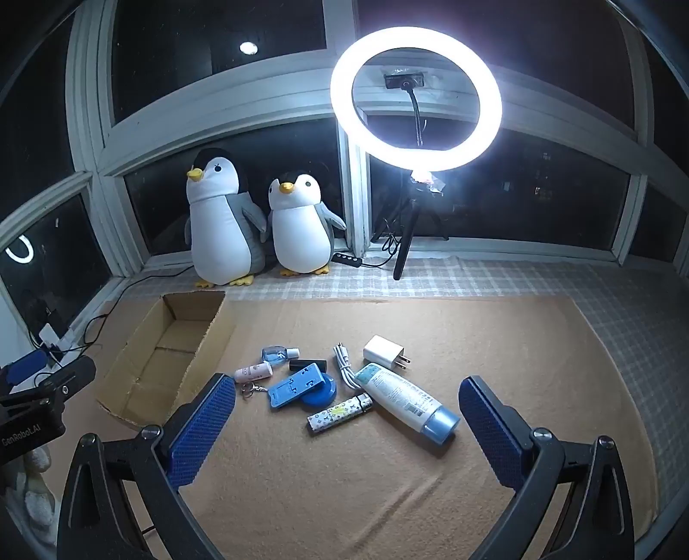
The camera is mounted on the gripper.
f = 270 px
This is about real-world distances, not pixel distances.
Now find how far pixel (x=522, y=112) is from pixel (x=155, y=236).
103.0 centimetres
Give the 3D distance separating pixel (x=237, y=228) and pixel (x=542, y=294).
65.9 centimetres
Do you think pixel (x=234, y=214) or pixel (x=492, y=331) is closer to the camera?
pixel (x=492, y=331)
